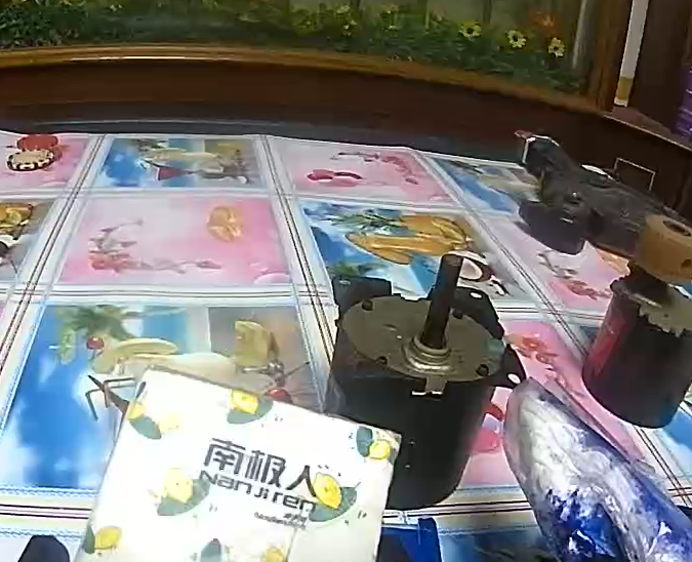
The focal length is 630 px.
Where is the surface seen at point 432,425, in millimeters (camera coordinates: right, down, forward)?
(28, 45, 198)

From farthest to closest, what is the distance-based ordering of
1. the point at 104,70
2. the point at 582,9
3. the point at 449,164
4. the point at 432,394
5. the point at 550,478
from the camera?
the point at 582,9 → the point at 104,70 → the point at 449,164 → the point at 432,394 → the point at 550,478

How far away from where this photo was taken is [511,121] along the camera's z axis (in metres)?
1.35

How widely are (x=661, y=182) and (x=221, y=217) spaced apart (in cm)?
132.7

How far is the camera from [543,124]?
4.502ft

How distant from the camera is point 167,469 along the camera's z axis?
0.10 metres

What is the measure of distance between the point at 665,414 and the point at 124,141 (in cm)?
48.6

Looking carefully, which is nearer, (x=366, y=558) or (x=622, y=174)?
(x=366, y=558)

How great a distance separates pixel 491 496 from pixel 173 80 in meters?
1.12

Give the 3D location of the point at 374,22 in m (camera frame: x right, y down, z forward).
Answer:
(0.082, -0.561, 1.293)

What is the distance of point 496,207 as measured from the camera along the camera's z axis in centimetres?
52.5

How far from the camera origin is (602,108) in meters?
1.40

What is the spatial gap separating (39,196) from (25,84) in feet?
2.80

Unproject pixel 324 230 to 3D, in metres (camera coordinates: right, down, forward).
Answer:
(-0.014, -0.034, 0.421)

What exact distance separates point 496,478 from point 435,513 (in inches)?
1.43

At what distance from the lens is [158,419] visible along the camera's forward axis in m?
0.11

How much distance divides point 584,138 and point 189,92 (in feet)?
2.95

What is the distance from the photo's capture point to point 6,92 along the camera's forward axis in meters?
1.09

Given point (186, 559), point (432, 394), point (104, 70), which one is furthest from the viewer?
point (104, 70)

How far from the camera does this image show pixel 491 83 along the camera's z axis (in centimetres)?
132.3

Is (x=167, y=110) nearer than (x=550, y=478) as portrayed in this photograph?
No

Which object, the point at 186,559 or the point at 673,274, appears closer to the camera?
the point at 186,559

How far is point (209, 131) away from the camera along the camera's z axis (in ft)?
1.95
